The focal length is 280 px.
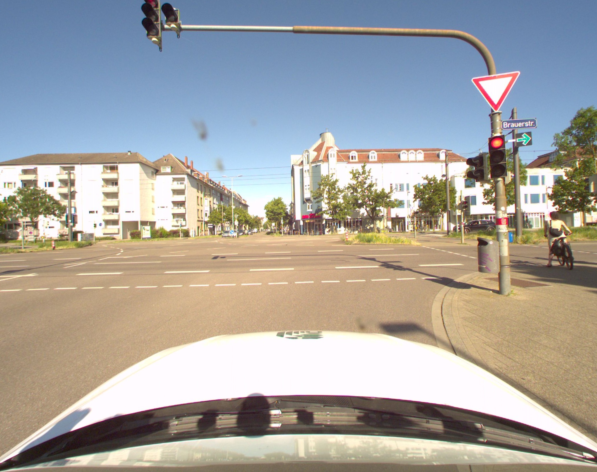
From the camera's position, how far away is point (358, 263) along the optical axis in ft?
35.3

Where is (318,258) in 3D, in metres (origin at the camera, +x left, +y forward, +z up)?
(-0.88, 12.58, -0.98)

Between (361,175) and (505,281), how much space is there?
1763 inches

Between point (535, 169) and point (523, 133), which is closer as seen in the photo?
point (523, 133)

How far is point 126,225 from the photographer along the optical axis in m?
56.1

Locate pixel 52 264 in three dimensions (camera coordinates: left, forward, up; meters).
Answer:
(11.67, 13.25, -1.33)

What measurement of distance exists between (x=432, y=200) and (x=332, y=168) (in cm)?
1939

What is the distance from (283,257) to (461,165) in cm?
5596

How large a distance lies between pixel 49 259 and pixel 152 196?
47.3 metres

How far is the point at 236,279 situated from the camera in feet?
26.9

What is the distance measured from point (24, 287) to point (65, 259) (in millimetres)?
9742

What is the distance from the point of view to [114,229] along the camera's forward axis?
53307 millimetres

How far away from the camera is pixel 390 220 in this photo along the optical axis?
182ft

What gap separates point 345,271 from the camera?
352 inches

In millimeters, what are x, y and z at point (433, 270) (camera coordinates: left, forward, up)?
(-4183, 8734, -1052)

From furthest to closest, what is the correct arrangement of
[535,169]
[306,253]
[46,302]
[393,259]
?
1. [535,169]
2. [306,253]
3. [393,259]
4. [46,302]

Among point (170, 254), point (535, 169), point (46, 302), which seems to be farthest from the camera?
point (535, 169)

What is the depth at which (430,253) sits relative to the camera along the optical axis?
13458mm

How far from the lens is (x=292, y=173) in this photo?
2278 inches

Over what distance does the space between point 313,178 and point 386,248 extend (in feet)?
129

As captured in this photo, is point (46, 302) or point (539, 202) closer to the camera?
point (46, 302)

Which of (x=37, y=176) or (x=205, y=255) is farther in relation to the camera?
(x=37, y=176)

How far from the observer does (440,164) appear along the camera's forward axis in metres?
55.7
